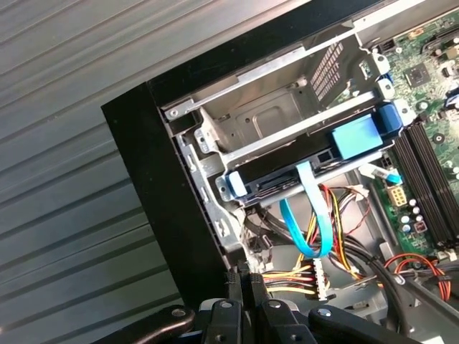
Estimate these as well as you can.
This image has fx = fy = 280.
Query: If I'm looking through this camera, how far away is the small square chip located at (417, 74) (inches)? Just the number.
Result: 12
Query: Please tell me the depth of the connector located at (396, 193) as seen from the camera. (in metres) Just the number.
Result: 0.30
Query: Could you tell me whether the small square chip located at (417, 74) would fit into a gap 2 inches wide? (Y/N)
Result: Y.
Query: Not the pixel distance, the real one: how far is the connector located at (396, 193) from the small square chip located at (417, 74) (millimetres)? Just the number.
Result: 131
